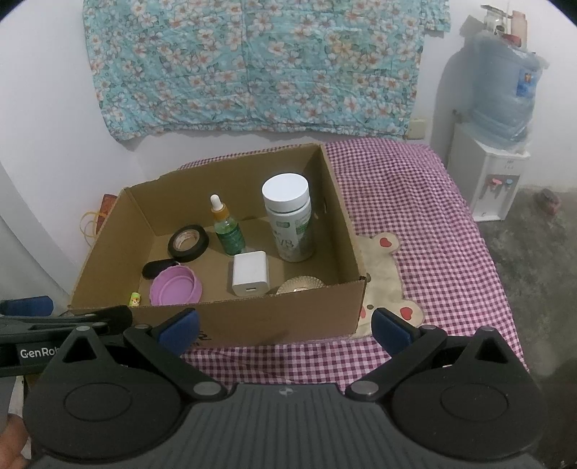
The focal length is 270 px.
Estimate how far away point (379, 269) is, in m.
0.33
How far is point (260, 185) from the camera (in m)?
0.37
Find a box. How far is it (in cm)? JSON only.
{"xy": [252, 325], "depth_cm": 23.8}
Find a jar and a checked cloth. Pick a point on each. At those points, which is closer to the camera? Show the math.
Jar: pixel (290, 217), depth ≈ 28.4 cm
Checked cloth: pixel (433, 253), depth ≈ 33.0 cm
Compare the depths: 28.4 < 33.0
Closer: jar
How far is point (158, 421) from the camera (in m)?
0.04
